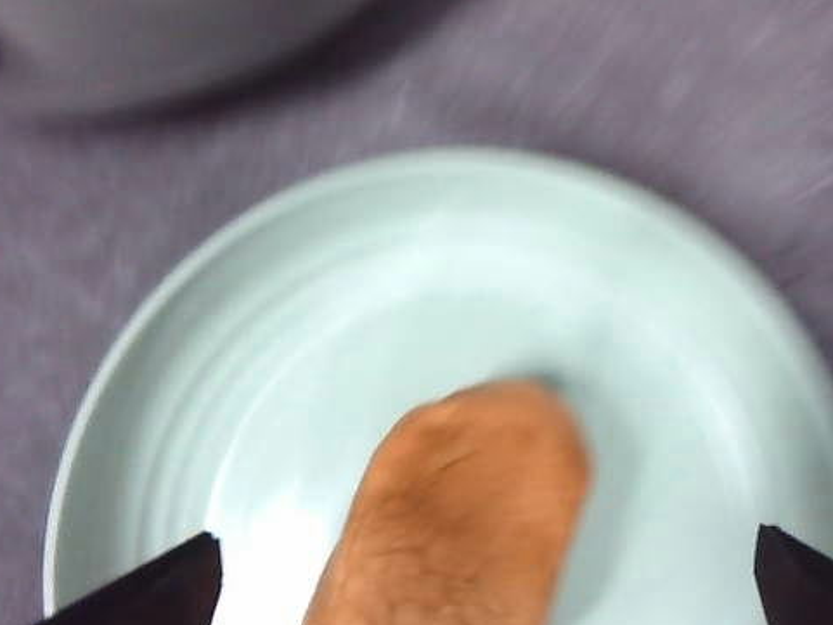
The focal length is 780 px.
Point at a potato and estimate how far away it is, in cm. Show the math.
Position in the image: (426, 617)
Opposite edges: (344, 530), (547, 615)
Apparent size = √((547 - 344)² + (615 - 530)²) = 220 px
Real size ≈ 4.6 cm
Depth = focal length × real size / apparent size = 780 × 4.6 / 220 = 16.3 cm
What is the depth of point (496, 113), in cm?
22.9
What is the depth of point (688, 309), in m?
0.20
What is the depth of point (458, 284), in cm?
21.6
